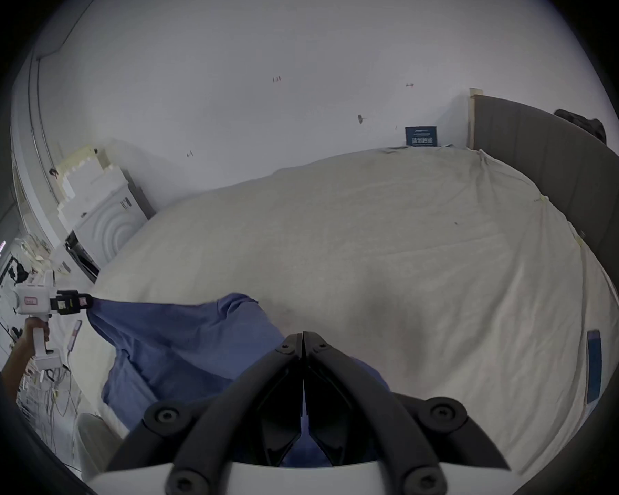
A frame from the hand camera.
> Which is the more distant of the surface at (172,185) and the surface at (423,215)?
surface at (172,185)
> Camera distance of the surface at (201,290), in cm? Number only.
40.8
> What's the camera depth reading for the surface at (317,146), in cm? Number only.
90.6
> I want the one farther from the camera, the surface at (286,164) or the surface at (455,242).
surface at (286,164)
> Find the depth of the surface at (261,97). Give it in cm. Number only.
74.7
